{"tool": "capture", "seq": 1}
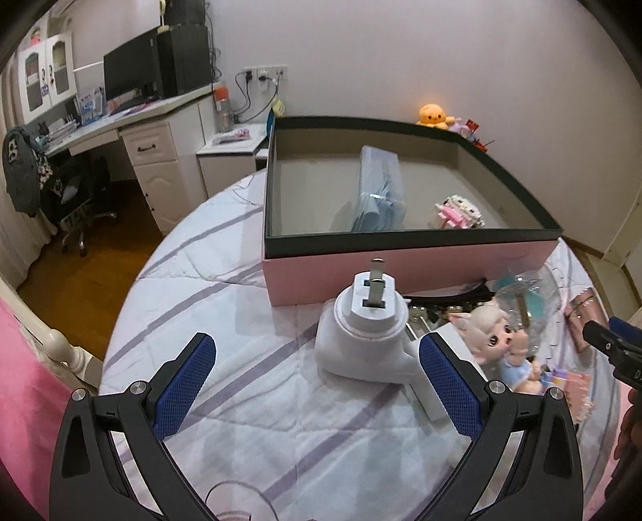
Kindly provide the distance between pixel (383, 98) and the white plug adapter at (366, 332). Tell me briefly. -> Straight line: 52.1in.
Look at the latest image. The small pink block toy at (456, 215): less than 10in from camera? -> yes
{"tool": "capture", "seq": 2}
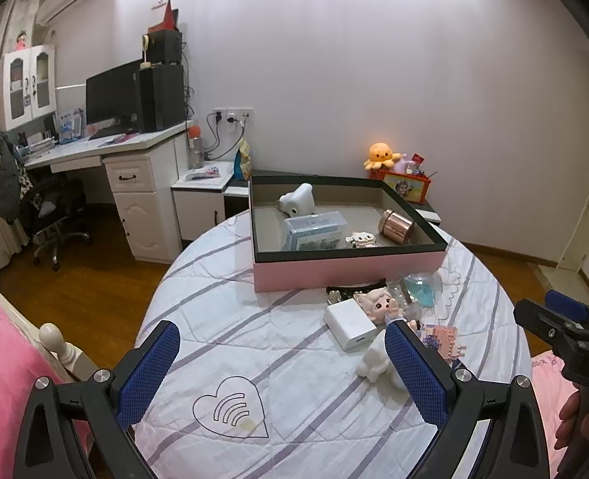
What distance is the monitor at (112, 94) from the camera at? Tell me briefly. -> 41.4in.
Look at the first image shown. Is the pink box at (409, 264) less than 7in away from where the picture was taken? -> yes
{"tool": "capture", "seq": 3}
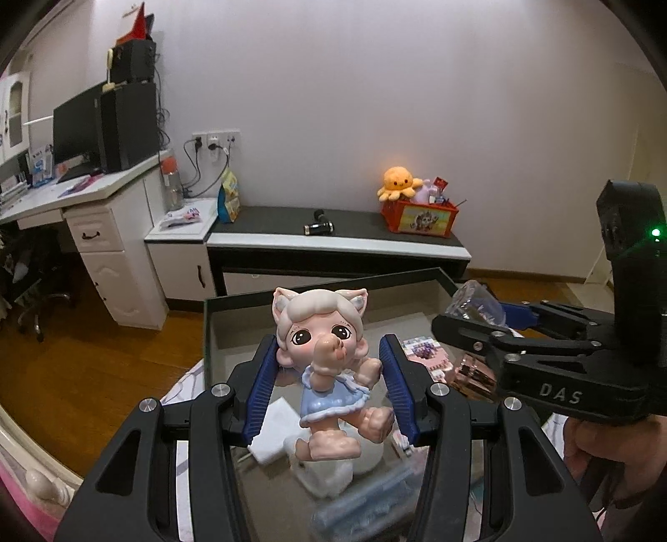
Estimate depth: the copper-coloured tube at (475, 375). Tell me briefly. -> Estimated at 7.8in.
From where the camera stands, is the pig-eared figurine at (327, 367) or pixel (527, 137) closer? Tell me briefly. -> Should be the pig-eared figurine at (327, 367).
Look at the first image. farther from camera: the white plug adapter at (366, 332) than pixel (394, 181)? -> no
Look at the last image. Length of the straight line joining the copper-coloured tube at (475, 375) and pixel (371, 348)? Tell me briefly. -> Close to 4.6in.
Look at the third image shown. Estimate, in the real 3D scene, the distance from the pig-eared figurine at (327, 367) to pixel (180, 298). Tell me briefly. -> Just about 49.3in.
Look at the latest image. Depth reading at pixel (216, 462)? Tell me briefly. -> Depth: 1.8in.
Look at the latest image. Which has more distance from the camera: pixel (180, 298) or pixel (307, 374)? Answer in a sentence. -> Pixel (180, 298) is further away.
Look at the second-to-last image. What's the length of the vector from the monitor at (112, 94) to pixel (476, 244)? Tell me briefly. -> ~113.6in
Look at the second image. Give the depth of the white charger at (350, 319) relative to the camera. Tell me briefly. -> Maybe 10.0in.
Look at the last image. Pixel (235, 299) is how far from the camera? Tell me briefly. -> Maybe 9.3in.
